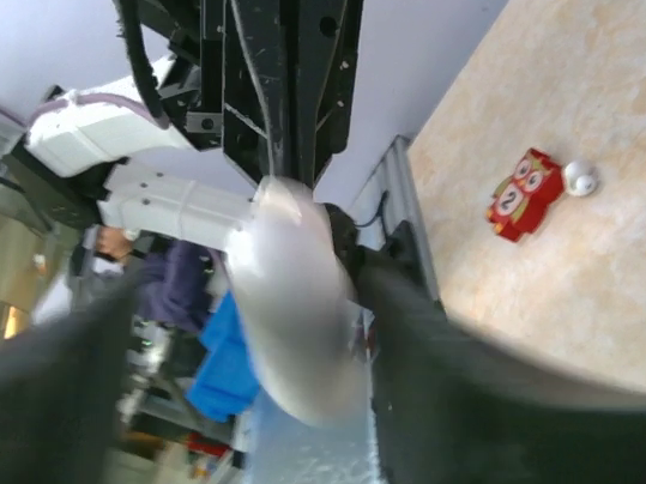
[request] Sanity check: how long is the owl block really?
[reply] 0.070 m.
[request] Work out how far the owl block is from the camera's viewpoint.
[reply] 0.405 m.
